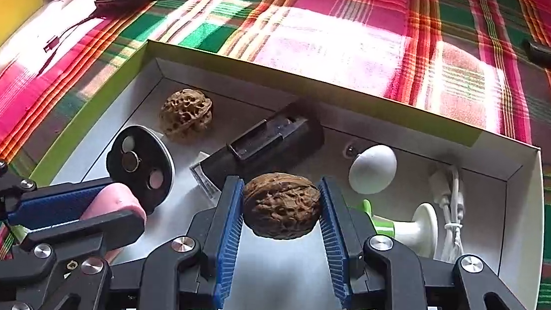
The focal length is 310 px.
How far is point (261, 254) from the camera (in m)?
0.131
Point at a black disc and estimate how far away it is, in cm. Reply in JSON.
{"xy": [140, 169], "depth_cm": 14.3}
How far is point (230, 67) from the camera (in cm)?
17.1
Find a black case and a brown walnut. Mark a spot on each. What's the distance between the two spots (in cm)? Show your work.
Black case: pixel (275, 141), depth: about 14.5 cm
Brown walnut: pixel (280, 212), depth: about 10.4 cm
Gap in the image plane: about 2.1 cm
Depth gap = 14.5 - 10.4 = 4.1 cm
Total distance = sqrt(gap in the image plane^2 + depth gap^2) = sqrt(2.1^2 + 4.1^2) = 4.6 cm
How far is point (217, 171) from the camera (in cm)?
14.0
